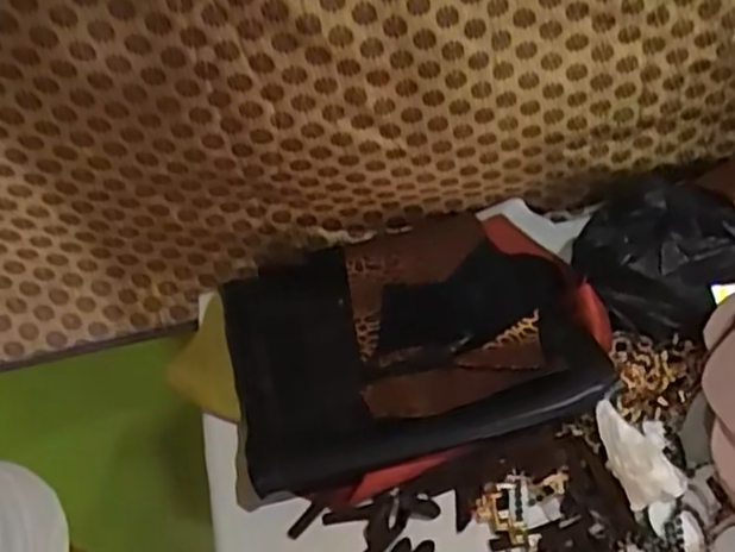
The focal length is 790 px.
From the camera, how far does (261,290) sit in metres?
0.635

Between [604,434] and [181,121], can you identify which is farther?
[181,121]

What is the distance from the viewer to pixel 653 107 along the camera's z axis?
1.962ft

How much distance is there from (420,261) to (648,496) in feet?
0.827

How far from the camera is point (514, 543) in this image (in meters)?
0.483

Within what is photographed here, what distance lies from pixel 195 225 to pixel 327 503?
27.0 centimetres

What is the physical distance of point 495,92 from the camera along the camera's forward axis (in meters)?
0.560

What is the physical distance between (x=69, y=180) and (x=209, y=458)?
236 millimetres

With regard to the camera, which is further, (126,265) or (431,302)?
(126,265)

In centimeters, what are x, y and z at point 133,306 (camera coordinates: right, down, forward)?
(-21.3, 2.8, 71.7)

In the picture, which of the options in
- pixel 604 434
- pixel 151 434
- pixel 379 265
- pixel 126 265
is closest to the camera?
pixel 604 434

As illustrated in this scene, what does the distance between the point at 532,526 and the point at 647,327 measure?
0.529 feet

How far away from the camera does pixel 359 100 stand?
55.4 centimetres

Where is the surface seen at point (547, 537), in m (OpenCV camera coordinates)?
(0.111, 0.161, 0.486)

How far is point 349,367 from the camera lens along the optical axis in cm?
55.1

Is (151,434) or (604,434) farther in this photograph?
(151,434)

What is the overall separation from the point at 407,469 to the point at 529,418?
0.085 meters

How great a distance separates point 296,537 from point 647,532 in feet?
0.710

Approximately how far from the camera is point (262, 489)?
19.45 inches

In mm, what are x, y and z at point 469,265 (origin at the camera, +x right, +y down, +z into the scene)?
(81, -8, 627)

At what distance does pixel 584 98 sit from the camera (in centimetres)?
58.0

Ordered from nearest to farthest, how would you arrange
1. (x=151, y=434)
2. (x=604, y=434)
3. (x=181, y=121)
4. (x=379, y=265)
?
1. (x=604, y=434)
2. (x=181, y=121)
3. (x=379, y=265)
4. (x=151, y=434)

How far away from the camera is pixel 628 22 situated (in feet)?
1.737
